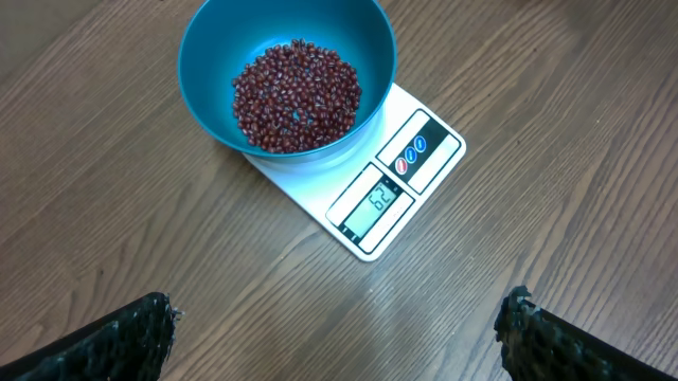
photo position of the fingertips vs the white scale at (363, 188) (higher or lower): Lower
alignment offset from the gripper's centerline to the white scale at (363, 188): Right 2.1 centimeters, then down 6.5 centimeters
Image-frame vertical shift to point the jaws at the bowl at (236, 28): Up
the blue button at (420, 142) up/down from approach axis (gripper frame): Down 3.0 centimeters
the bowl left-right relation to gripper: Left
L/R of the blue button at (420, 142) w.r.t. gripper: Right
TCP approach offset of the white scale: 21.4 centimeters
